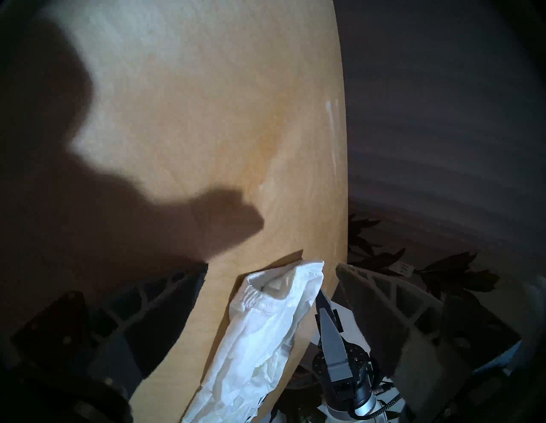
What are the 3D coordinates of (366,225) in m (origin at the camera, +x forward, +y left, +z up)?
(1.266, -0.603, -0.093)

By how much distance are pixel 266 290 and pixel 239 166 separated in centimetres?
11.4

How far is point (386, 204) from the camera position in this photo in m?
1.15

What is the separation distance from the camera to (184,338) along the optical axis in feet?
0.40

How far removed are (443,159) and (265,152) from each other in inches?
37.76

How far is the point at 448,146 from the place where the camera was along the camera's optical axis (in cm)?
69.7

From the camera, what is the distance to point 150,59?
0.06 m

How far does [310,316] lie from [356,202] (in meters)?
0.95

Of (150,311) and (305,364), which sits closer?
(150,311)

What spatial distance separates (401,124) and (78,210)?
3.146 ft

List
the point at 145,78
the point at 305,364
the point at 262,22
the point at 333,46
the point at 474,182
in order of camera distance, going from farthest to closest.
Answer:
the point at 305,364, the point at 474,182, the point at 333,46, the point at 262,22, the point at 145,78

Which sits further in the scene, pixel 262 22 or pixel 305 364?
pixel 305 364

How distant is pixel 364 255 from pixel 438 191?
21.26 inches

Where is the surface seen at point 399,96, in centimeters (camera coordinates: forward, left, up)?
(66.5, -46.3, 40.5)

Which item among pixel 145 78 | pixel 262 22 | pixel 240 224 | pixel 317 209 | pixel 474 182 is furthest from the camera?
pixel 474 182

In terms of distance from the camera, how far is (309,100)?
15.9 centimetres

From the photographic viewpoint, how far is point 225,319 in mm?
158

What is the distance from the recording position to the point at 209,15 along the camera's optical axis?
71 millimetres

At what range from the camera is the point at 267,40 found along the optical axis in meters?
0.10

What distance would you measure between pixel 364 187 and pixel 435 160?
39.4 centimetres

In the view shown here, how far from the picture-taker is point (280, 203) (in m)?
0.17

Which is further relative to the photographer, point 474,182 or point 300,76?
point 474,182

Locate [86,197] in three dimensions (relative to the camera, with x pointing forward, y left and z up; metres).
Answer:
(0.060, 0.060, 0.004)
